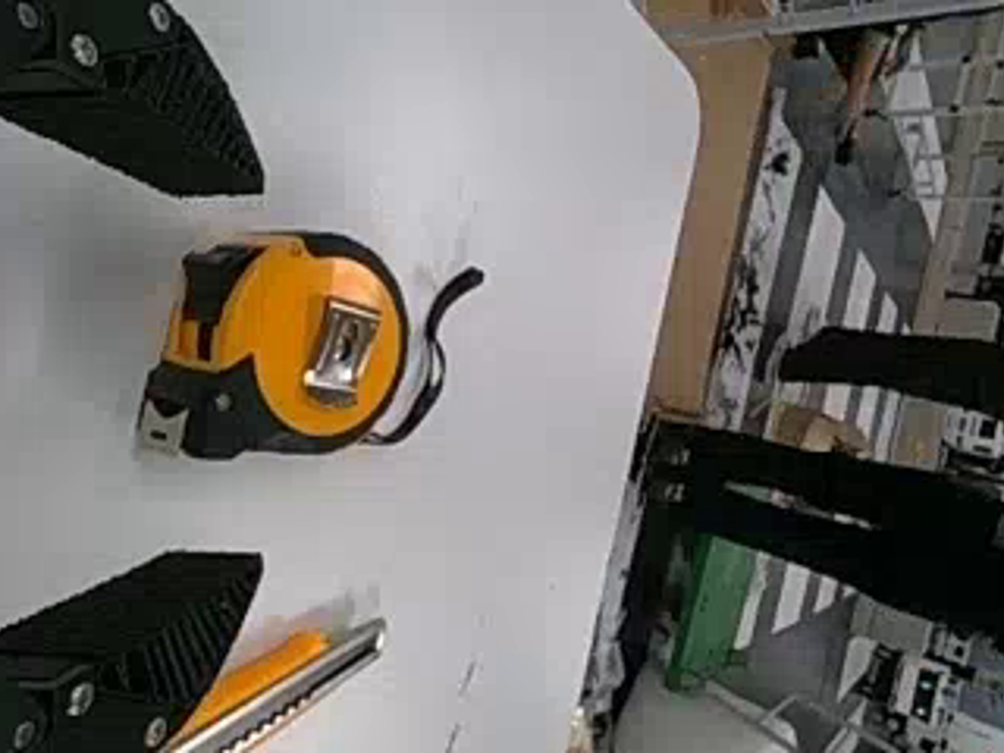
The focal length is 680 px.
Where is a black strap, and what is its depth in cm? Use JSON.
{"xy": [465, 283], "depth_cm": 30.2}
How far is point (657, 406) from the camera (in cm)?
206.3
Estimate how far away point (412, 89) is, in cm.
27.9
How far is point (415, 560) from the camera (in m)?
0.329
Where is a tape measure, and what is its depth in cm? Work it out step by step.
Position in the image: (274, 381)
Opposite edges: (285, 451), (337, 238)
Span in the image = sqrt((337 - 285)**2 + (451 - 238)**2) = 219 px
True span ~ 7.0 cm
Depth = focal length * true span / span in the image = 680 * 7.0 / 219 = 21.7 cm
